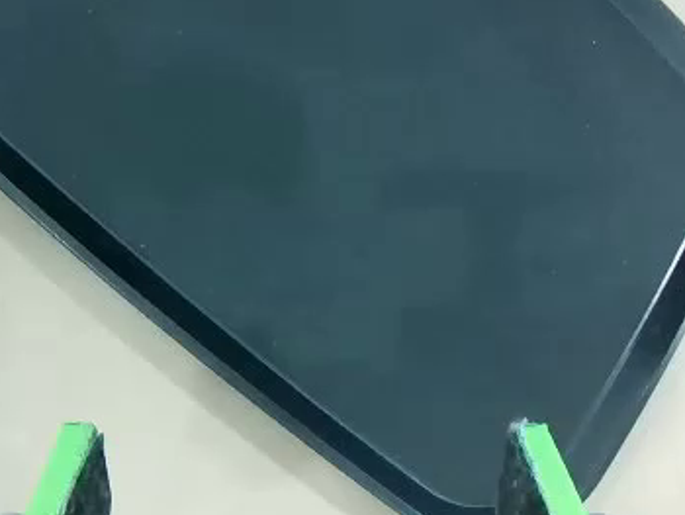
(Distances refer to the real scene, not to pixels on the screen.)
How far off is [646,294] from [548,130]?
87 mm

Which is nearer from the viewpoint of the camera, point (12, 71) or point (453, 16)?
point (12, 71)

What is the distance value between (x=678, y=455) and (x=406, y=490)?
5.68 inches

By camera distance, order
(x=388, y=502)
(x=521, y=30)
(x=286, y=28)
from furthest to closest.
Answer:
(x=521, y=30)
(x=286, y=28)
(x=388, y=502)

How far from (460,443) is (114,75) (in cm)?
19.7

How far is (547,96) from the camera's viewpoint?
300 mm

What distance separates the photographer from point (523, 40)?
30.1 cm

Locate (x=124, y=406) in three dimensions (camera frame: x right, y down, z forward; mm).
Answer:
(-79, 55, 244)

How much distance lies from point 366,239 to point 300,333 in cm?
4.4

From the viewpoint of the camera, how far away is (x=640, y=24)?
0.320 m

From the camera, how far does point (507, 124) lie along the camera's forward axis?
11.53 inches

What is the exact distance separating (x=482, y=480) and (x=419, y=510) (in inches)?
1.29

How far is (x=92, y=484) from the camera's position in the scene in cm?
11.6

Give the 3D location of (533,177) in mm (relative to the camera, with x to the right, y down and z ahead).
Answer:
(82, -34, 293)

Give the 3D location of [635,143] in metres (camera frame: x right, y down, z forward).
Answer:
(0.138, -0.052, 0.310)

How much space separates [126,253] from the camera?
9.71 inches

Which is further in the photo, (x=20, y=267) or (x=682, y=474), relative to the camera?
(x=682, y=474)

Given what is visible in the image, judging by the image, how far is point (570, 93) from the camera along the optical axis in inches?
11.95

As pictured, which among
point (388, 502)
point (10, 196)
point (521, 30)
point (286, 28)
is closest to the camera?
point (10, 196)

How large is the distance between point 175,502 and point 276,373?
0.062m

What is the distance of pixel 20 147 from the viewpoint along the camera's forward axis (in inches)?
9.52

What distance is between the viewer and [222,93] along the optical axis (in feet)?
0.864
